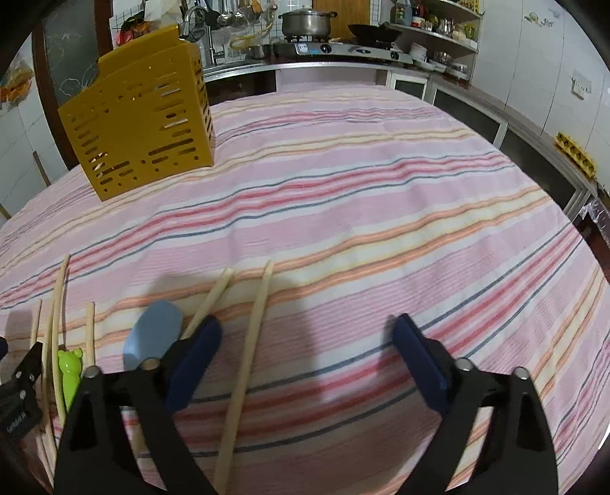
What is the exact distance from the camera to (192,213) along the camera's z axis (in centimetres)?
16.3

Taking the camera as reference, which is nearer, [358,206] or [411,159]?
[358,206]

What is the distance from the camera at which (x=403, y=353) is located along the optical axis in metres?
0.09

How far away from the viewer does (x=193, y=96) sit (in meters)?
0.16

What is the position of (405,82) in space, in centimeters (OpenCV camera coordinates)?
(53.7, -90.8, 94.8)

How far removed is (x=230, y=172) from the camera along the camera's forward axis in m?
0.19

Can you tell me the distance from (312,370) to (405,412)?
0.167 ft

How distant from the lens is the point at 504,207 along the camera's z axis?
0.16m

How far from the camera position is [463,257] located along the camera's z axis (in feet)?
0.43

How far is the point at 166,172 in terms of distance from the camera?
0.20m

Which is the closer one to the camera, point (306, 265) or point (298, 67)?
point (306, 265)

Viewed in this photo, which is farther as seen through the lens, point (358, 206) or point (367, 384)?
point (358, 206)

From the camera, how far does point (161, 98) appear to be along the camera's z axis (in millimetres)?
144

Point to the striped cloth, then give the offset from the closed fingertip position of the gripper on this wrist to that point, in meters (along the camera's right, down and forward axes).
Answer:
(381, 236), offset (0.048, -0.046, 0.017)

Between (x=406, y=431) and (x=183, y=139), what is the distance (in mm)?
273

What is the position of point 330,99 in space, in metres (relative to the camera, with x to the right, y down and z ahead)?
(0.038, -0.237, 0.312)

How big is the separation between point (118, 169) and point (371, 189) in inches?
9.80

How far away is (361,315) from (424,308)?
0.120 feet
